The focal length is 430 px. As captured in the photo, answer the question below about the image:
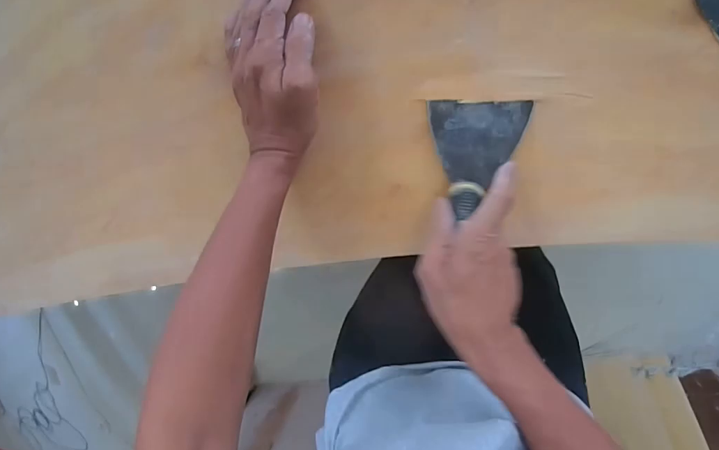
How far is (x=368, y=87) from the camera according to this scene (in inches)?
15.59

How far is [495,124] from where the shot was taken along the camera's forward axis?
36.2cm

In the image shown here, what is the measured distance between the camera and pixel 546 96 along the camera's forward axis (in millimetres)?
347

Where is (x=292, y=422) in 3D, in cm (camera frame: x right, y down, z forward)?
(-25.6, 67.1, 137.2)

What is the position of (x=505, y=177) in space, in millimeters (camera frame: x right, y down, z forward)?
(123, -43, 352)

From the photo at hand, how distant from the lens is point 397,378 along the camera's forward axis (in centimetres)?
49.8

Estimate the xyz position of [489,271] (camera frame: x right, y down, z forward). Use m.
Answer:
(0.105, 0.036, 0.333)

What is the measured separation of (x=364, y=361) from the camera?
550mm

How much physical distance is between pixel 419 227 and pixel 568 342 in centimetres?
34.5

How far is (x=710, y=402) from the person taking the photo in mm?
1005

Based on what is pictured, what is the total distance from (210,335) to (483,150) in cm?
27.3

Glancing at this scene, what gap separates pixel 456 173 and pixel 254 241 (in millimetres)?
185

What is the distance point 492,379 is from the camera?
32.5 centimetres

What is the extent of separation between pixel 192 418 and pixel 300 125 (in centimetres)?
23.6

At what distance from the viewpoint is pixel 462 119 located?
0.37 metres

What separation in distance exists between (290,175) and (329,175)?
0.07 metres

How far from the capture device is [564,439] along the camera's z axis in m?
0.29
